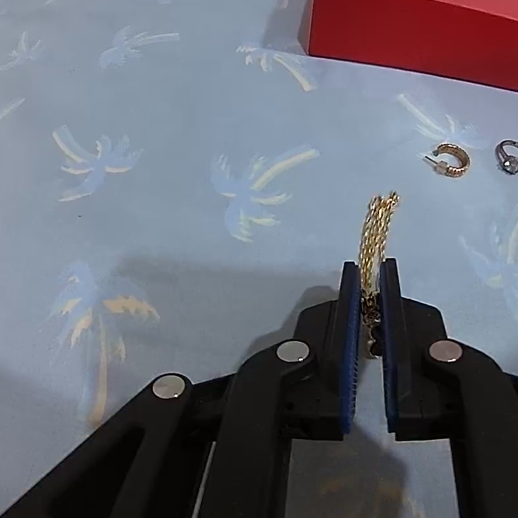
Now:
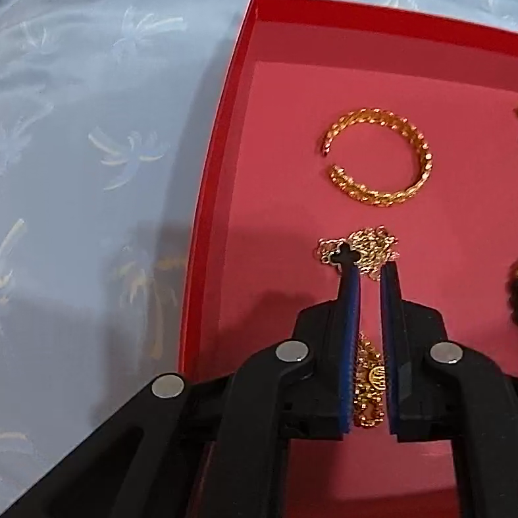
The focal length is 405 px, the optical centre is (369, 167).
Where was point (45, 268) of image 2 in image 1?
out of view
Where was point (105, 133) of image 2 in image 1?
out of view
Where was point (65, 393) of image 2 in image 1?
[218, 18]
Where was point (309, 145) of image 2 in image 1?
out of view
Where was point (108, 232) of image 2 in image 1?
out of view
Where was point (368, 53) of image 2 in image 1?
out of view
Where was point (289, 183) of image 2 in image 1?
out of view
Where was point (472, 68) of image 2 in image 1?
out of view
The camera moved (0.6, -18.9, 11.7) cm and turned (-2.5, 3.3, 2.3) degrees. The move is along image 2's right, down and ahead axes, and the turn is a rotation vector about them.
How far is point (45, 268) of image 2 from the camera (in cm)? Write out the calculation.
Same point in image 1: out of view, so can't triangulate
Depth ≈ 13.5 cm
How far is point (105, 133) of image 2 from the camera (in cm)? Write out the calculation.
Same point in image 1: out of view, so can't triangulate
Depth ≈ 18.5 cm
